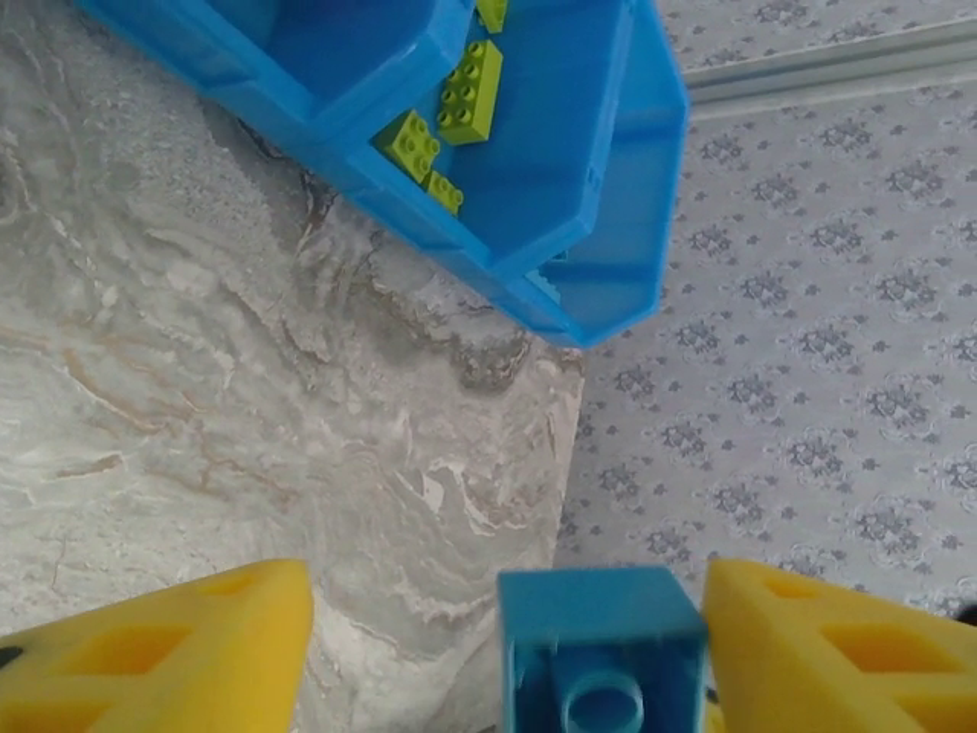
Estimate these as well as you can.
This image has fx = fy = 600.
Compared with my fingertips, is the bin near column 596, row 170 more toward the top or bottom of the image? top
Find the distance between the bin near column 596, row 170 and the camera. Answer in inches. 14.8 inches
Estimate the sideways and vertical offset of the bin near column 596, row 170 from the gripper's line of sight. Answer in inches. 2.3 inches to the right, then 0.8 inches up
